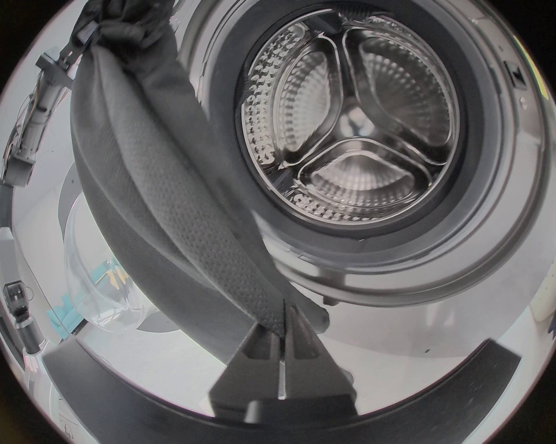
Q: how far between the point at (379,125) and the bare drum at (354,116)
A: 64 millimeters.
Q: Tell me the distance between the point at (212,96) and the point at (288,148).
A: 338 millimeters.
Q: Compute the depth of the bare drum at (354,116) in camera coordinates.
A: 286 millimeters.
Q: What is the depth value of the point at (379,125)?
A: 269 millimeters.
